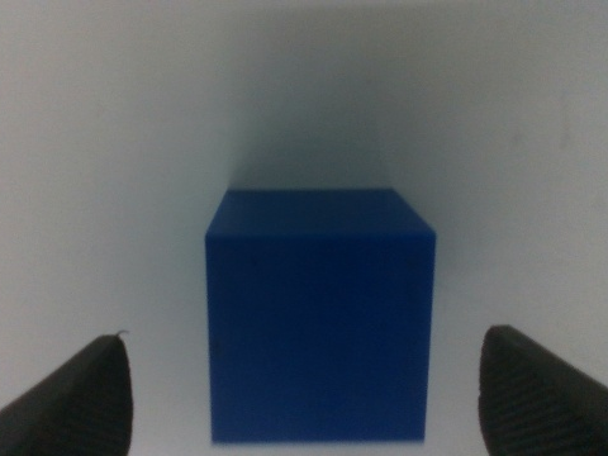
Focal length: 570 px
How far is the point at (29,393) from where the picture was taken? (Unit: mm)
90 mm
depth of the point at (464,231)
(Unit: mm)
172 mm
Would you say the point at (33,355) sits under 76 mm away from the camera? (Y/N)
N
